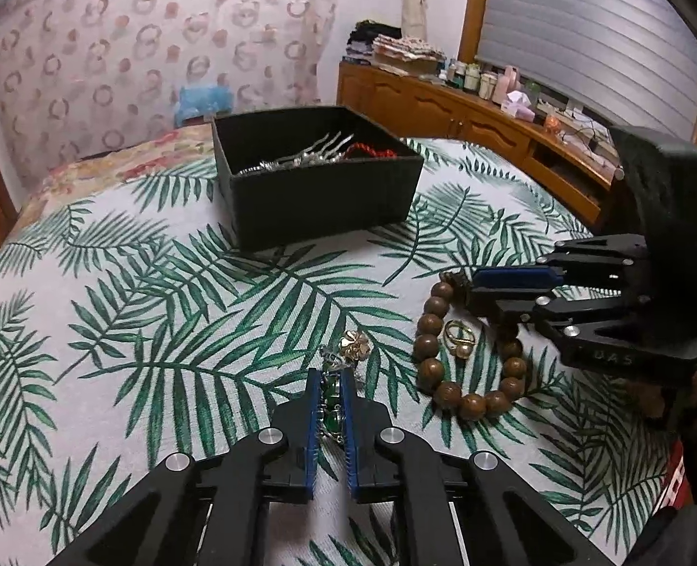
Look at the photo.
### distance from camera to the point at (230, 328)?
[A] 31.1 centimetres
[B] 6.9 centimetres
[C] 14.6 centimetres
C

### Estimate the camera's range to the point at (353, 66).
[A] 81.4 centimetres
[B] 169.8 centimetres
B

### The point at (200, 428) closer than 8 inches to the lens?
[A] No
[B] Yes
B

